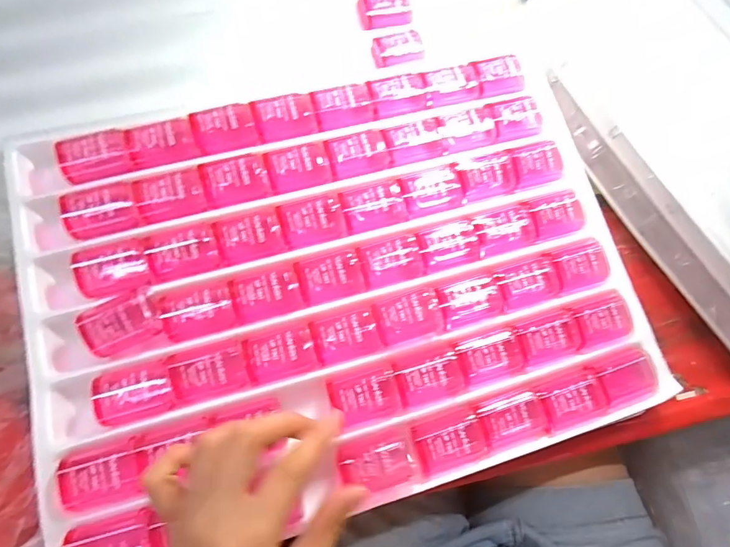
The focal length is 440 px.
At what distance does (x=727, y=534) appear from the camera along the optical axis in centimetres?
48.8

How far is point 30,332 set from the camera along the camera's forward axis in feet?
0.953

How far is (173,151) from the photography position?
32.7 centimetres

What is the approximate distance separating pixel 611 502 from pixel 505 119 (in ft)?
1.094

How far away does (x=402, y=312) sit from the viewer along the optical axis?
28.4 cm

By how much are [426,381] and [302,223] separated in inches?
5.24

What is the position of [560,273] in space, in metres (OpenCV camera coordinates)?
(0.137, 0.000, 0.297)

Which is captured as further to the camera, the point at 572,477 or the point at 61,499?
the point at 572,477

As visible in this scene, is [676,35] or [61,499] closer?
[61,499]

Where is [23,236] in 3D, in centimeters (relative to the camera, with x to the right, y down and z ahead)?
(-22.0, -2.2, 31.4)

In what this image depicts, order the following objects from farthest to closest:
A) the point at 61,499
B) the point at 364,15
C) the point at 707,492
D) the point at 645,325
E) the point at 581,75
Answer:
1. the point at 707,492
2. the point at 364,15
3. the point at 581,75
4. the point at 645,325
5. the point at 61,499

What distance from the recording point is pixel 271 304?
290 millimetres

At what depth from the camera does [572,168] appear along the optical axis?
326mm

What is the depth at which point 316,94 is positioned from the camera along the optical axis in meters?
0.339

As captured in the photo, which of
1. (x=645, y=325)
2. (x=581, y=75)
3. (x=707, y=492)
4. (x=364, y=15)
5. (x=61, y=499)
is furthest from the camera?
(x=707, y=492)

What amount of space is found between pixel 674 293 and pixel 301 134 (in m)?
0.321

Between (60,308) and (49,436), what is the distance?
0.266 ft

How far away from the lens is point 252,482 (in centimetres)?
21.0

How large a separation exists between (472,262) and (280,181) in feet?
0.477

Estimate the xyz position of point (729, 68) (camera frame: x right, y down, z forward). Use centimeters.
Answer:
(29.1, -16.3, 33.9)

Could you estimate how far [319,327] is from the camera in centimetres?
28.6

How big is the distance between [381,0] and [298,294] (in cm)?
28.0

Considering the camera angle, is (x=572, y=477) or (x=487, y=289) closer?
(x=487, y=289)
